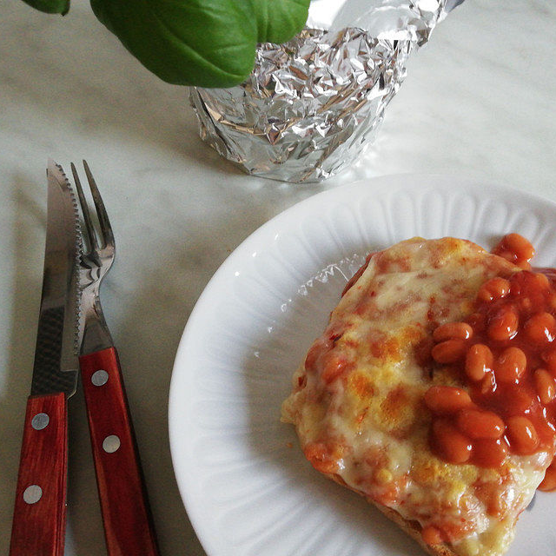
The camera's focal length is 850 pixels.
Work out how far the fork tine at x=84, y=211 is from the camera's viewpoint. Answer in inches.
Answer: 16.0
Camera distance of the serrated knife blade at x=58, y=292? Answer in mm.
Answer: 379
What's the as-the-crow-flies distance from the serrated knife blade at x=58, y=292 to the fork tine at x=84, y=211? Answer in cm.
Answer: 4.6
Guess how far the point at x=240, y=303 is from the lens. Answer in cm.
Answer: 37.4
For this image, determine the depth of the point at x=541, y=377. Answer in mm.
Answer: 317
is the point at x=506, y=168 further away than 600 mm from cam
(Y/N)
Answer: N
